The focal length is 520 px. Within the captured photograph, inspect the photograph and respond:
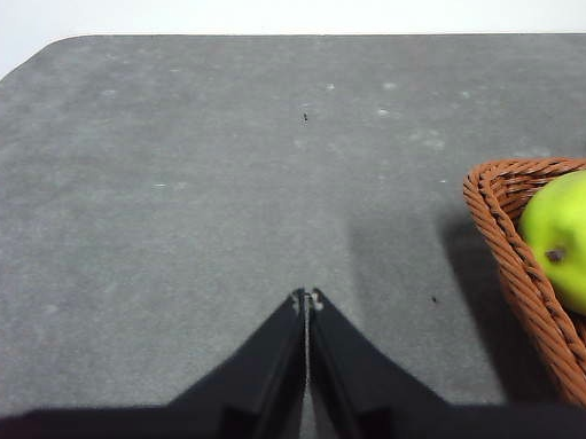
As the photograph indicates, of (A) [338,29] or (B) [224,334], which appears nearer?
(B) [224,334]

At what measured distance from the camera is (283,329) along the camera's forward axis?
10.7cm

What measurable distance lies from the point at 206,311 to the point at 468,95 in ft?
1.276

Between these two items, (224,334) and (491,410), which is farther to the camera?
(224,334)

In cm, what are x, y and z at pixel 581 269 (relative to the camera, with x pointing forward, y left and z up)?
(23.0, -12.8, -2.2)

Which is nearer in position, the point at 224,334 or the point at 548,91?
the point at 224,334

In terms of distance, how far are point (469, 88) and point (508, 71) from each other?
0.077 meters

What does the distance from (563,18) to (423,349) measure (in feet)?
2.114

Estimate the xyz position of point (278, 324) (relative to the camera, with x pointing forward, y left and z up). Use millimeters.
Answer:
(109, 3, -22)

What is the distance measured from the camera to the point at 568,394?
18.1 cm

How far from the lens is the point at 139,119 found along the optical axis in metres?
0.500

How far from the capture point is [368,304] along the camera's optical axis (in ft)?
0.973

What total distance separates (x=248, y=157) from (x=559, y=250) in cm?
26.5

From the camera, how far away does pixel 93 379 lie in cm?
25.8

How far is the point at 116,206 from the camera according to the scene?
1.243 ft

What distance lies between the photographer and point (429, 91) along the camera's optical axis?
555 millimetres

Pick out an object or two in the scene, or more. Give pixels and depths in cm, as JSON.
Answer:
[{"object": "basket", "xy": [528, 271], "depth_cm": 21.8}]

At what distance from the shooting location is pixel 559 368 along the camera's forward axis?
186mm
